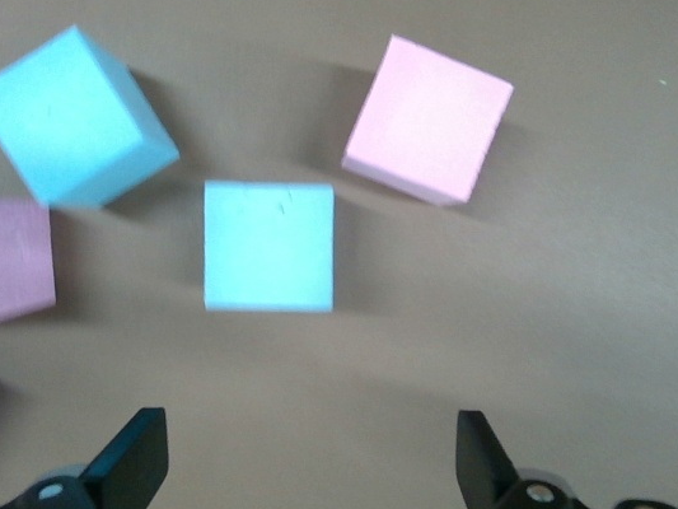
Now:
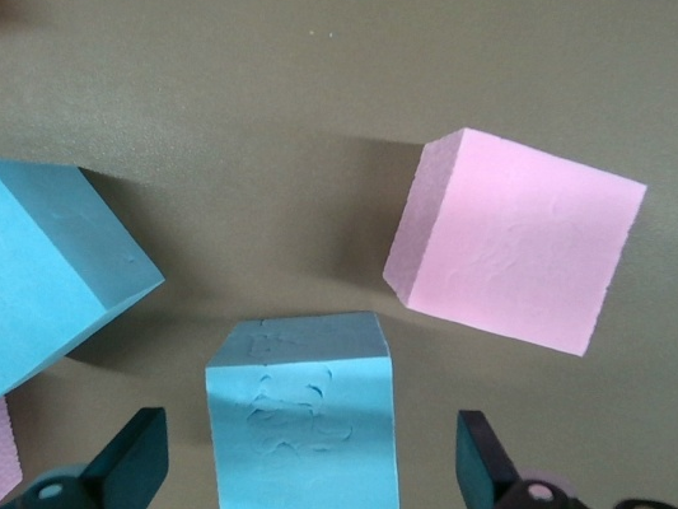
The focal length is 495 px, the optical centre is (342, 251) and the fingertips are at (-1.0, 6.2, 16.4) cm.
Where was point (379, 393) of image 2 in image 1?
[323, 214]
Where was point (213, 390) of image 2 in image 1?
[209, 200]
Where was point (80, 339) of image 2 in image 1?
[119, 183]
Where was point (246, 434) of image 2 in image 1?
[229, 232]
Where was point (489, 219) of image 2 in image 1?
[405, 99]
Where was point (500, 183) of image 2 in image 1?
[414, 75]
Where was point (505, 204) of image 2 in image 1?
[417, 89]
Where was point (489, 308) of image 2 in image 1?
[403, 160]
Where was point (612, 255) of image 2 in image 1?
[487, 129]
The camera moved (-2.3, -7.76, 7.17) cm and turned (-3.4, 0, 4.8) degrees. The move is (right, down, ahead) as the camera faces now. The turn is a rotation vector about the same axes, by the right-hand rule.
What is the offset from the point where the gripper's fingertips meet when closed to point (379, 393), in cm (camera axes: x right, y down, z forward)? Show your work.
Same point in image 1: (323, 214)
Lens distortion: small
Without the rotation = (323, 214) rotated by (3.4, 0, -4.8) degrees = (319, 186)
Shift in y = 186 − 393 = -207 px
Pixels from centre = 186 − 251 = -65 px
Depth = (focal length × move down − pixels from centre × move ahead) ÷ shift = (495 × (-7.76) − (-65) × 7.17) ÷ (-207) = (-3841.2 − (-466.05)) ÷ (-207) = -3375.15 ÷ (-207) = 16.3 cm
Right of the camera = (x − centre x) × depth ÷ focal length = (379 − 342) × 16.3 ÷ 495 = 1.2 cm
Down from the camera = (y − centre y) × depth ÷ focal length = (393 − 251) × 16.3 ÷ 495 = 4.7 cm
From the fingertips = (right, down, depth) − fingertips = (1.2, 4.7, 16.3) − (-1.0, 6.2, 16.4) = (2.2, -1.5, -0.1) cm
Would the fingertips close on that exact spot? maybe
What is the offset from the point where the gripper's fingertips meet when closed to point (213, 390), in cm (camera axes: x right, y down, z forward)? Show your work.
Same point in image 1: (209, 200)
Lens distortion: small
Without the rotation = (209, 200) rotated by (3.4, 0, -4.8) degrees = (203, 182)
Shift in y = 182 − 390 = -208 px
Pixels from centre = 182 − 251 = -69 px
Depth = (focal length × move down − pixels from centre × move ahead) ÷ shift = (495 × (-7.76) − (-69) × 7.17) ÷ (-208) = (-3841.2 − (-494.73)) ÷ (-208) = -3346.47 ÷ (-208) = 16.1 cm
Right of the camera = (x − centre x) × depth ÷ focal length = (213 − 342) × 16.1 ÷ 495 = -4.2 cm
Down from the camera = (y − centre y) × depth ÷ focal length = (390 − 251) × 16.1 ÷ 495 = 4.5 cm
From the fingertips = (right, down, depth) − fingertips = (-4.2, 4.5, 16.1) − (-1.0, 6.2, 16.4) = (-3.2, -1.7, -0.3) cm
Would the fingertips close on that exact spot? maybe
